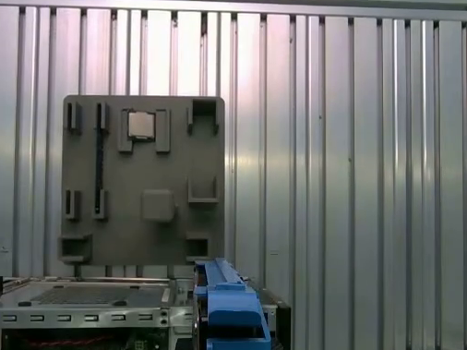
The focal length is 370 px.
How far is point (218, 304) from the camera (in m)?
0.126
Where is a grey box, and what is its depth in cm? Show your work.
Position in the image: (143, 156)
Edge pixels: (141, 96), (141, 264)
Size in the image = 264 - 96 = 168 px
Physical size ≈ 21.7 cm
Distance from the camera = focal length · physical size / size in the image = 370 · 21.7 / 168 = 47.8 cm
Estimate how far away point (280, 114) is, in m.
0.489
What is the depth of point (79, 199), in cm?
46.4
